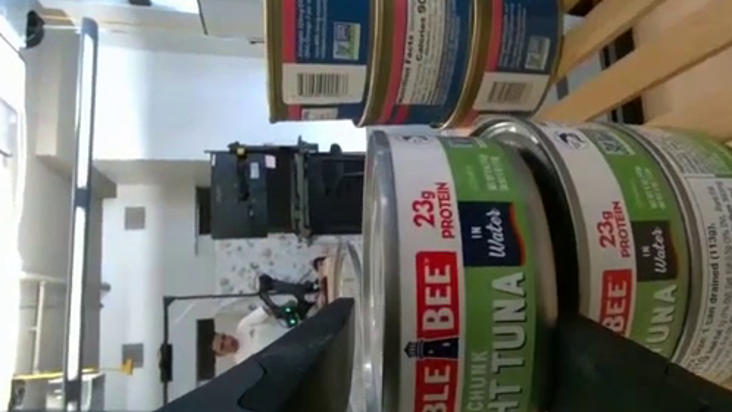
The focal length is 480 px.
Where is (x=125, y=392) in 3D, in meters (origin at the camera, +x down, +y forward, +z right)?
(1.444, 3.750, -1.854)

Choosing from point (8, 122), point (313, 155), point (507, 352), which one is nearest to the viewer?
point (507, 352)

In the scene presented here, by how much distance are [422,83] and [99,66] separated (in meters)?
4.55

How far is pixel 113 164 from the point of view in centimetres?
399.0

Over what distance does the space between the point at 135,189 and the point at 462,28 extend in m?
4.47

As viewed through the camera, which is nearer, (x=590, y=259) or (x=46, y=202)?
(x=590, y=259)

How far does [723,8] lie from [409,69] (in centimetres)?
11.0

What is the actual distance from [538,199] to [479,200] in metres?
0.01

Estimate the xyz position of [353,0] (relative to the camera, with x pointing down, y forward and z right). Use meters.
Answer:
(-0.079, 0.188, -0.004)

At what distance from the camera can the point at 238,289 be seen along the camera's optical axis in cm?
403.2

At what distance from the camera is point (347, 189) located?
3221 millimetres

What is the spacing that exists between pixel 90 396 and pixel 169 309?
93.6 cm

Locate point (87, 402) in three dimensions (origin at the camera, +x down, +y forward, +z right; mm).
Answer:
(1386, 3423, -1954)

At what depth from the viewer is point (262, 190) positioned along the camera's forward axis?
2.78 m

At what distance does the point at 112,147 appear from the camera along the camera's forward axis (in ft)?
12.97

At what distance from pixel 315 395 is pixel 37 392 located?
4.16m

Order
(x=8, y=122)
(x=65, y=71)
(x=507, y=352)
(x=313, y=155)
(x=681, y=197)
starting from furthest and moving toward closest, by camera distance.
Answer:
(x=65, y=71)
(x=8, y=122)
(x=313, y=155)
(x=681, y=197)
(x=507, y=352)

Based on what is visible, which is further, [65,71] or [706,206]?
[65,71]

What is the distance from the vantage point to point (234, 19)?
3.52 m

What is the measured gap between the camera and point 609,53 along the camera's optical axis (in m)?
0.19

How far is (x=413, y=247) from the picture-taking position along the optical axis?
8.6 cm

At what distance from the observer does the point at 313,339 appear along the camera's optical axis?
8.0 cm

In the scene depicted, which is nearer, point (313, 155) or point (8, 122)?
point (313, 155)
